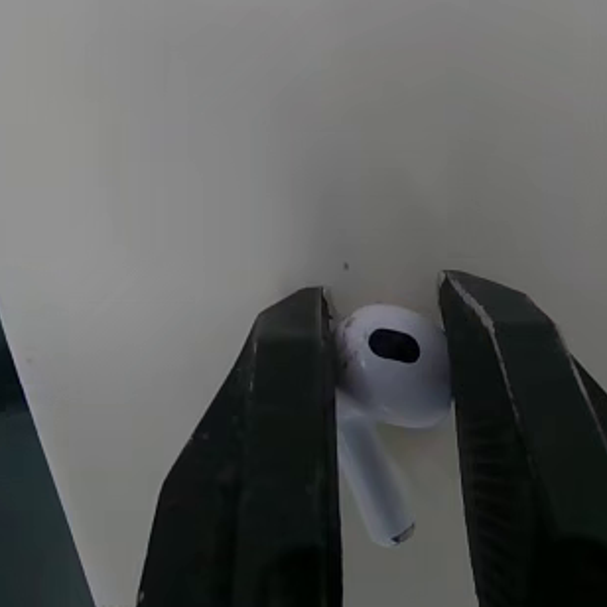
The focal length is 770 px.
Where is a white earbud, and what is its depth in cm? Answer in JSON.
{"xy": [393, 353], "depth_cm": 9.6}
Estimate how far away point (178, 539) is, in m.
0.062
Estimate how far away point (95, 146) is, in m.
0.103
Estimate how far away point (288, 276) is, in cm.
10.4
